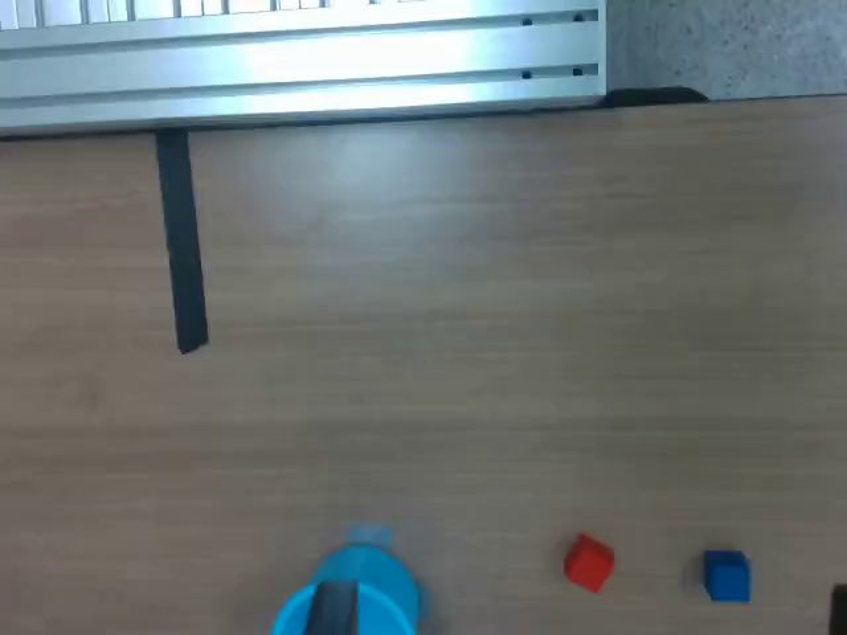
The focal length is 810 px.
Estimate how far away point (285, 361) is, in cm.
58.6
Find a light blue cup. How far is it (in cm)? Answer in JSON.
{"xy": [389, 598], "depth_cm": 53.0}
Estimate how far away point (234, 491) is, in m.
0.607
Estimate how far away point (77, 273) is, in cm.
59.1
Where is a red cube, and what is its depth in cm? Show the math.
Pixel: (589, 562)
Edges: (577, 584), (600, 542)
Size in pixels = √((600 − 577)² + (584 − 542)²) = 48 px
Real size ≈ 3.3 cm
Depth = focal length × real size / size in pixels = 810 × 3.3 / 48 = 55.7 cm
